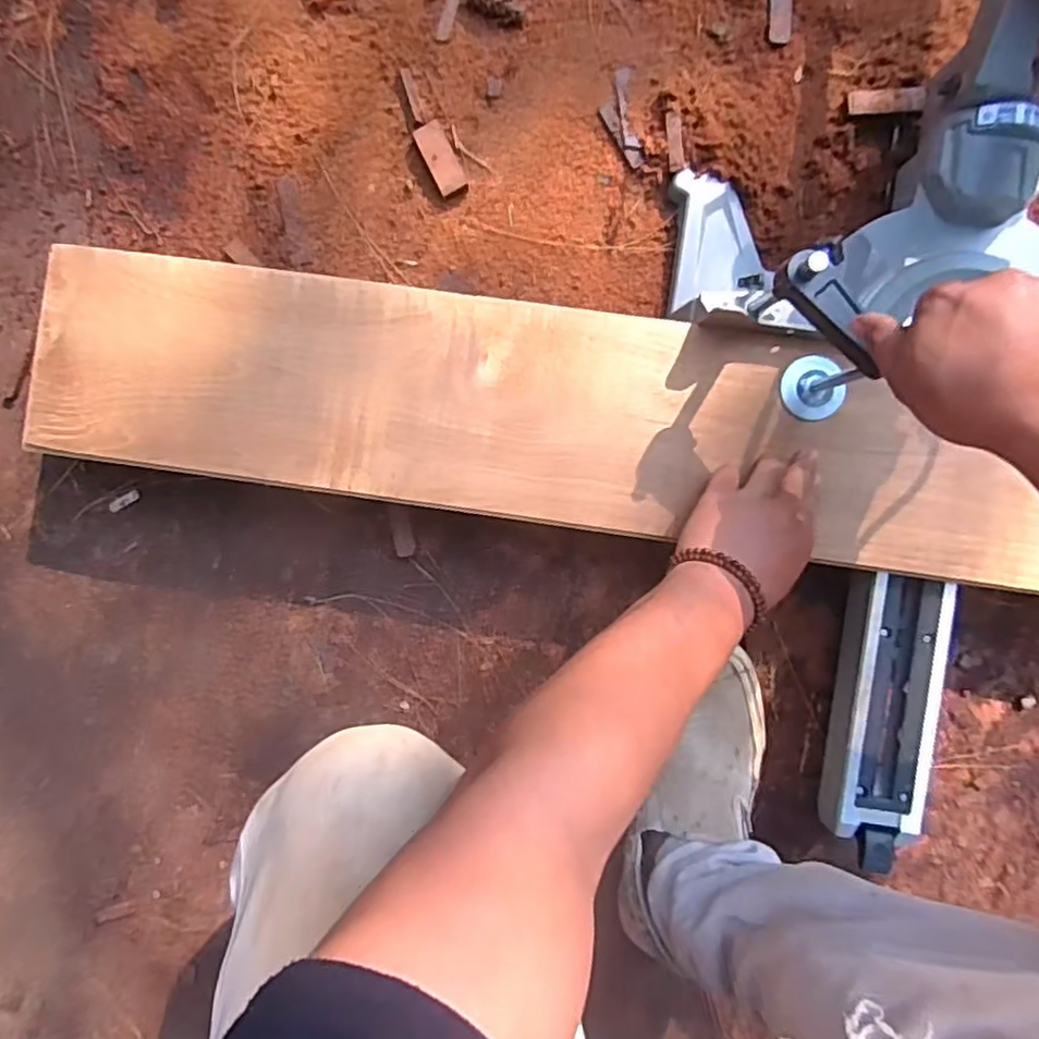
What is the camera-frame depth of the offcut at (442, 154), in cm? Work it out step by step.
Edge pixels: (424, 124), (457, 193)
True span parallel to the image plane ≈ 7.1 cm
Span in the image = √((457 − 424)² + (193 − 124)²) = 76 px
Focal length ≈ 680 px
Distance from the camera = focal length × true span ÷ span in the image = 680 × 7.1 ÷ 76 = 63.5 cm
